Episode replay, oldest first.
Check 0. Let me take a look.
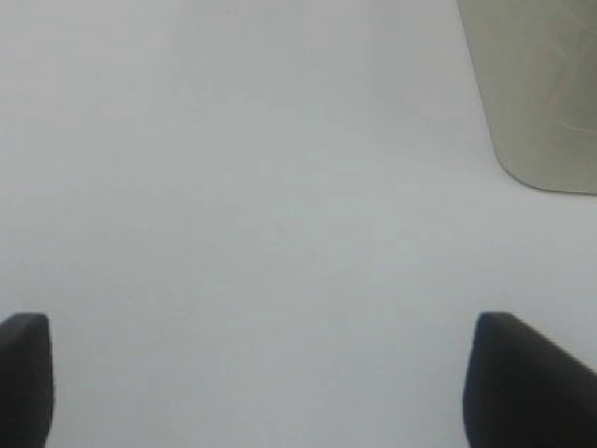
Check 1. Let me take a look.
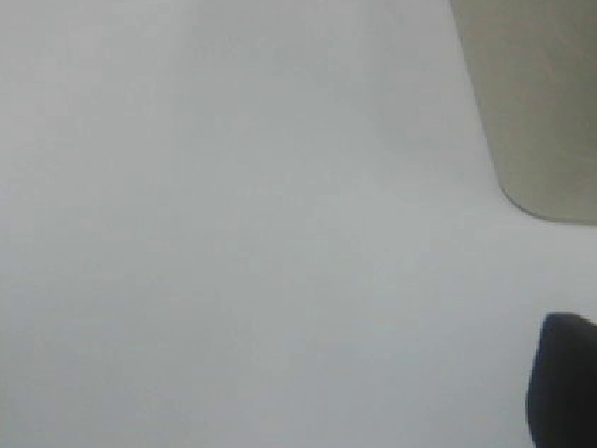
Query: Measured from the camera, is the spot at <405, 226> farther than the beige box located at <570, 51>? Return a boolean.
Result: True
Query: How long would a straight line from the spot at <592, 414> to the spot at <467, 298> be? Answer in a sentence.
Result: The spot at <592, 414> and the spot at <467, 298> sit about 330mm from each other.
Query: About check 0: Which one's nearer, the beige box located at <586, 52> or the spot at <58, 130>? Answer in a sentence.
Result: Comparing the beige box located at <586, 52> with the spot at <58, 130>, the nearer to the camera is the beige box located at <586, 52>.
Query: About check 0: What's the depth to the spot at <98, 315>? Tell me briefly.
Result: The spot at <98, 315> lies at roughly 382mm from the camera.
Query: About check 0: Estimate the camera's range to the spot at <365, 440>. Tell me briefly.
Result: The spot at <365, 440> sits 359mm from the camera.
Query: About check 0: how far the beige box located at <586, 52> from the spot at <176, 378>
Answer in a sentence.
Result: Measured point to point, the beige box located at <586, 52> and the spot at <176, 378> are 276mm apart.
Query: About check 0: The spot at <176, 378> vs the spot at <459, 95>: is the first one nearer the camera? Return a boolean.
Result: True
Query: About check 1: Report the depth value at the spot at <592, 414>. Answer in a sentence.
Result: Relative to the camera, the spot at <592, 414> sits at a depth of 106mm.
